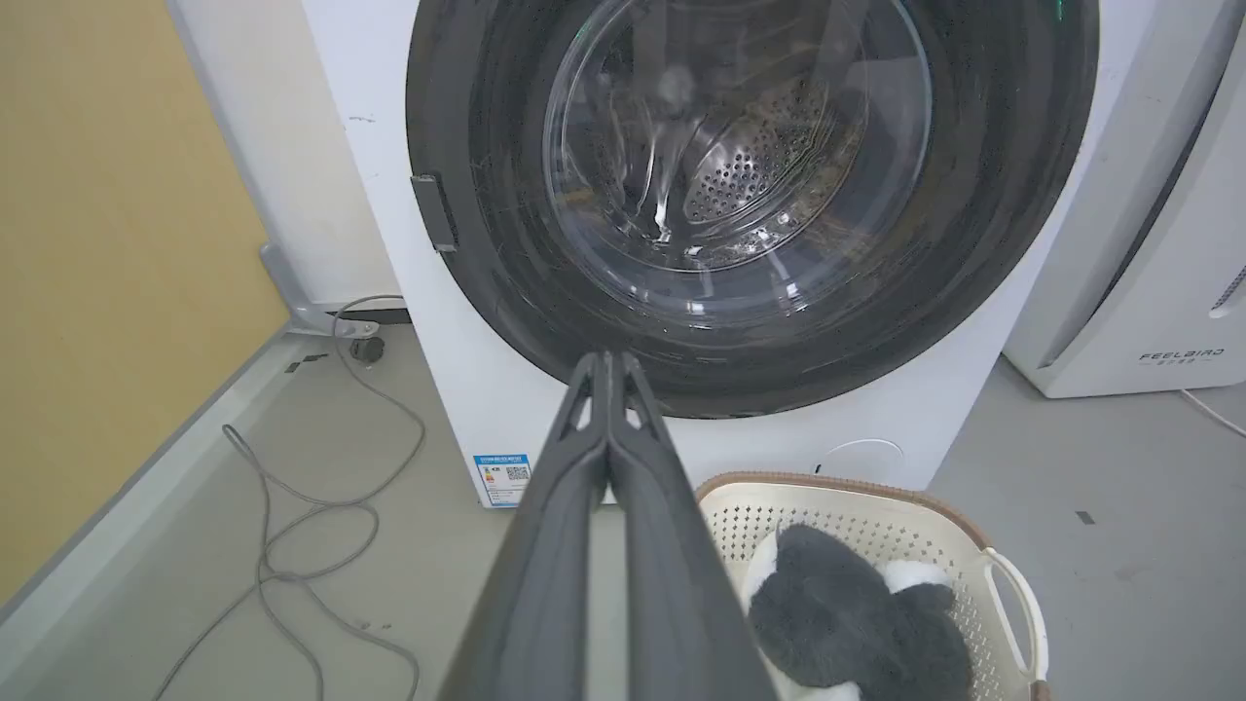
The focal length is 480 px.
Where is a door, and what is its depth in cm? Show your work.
Position in the image: (487, 147)
Edges: (420, 209), (1050, 209)
Span in pixels = 1050 − 420 = 630 px
Actual span ≈ 48.5 cm
Depth = focal length × actual span / span in pixels = 480 × 48.5 / 630 = 37.0 cm
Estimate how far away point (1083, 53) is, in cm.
28.6
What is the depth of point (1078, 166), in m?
0.372
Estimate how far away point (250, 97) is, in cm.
83.6
